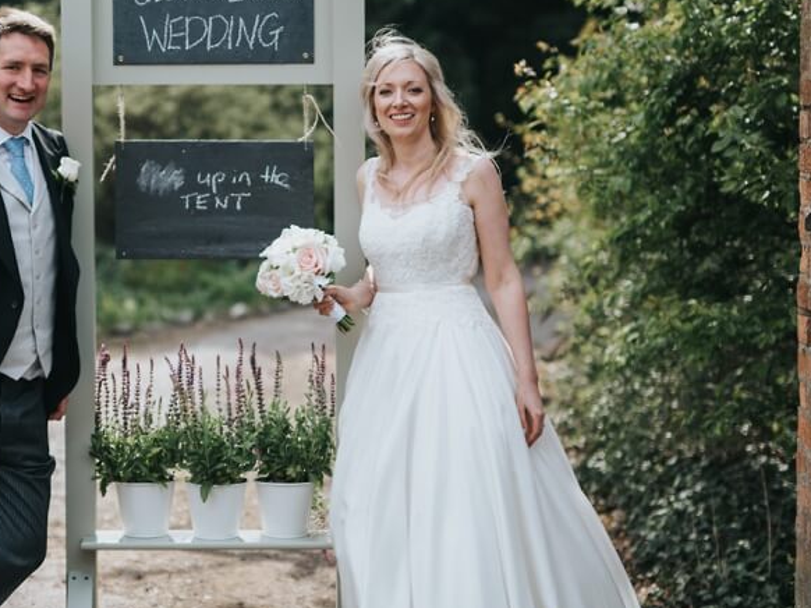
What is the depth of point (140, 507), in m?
4.930
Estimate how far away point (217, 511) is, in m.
4.914
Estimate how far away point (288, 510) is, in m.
4.914
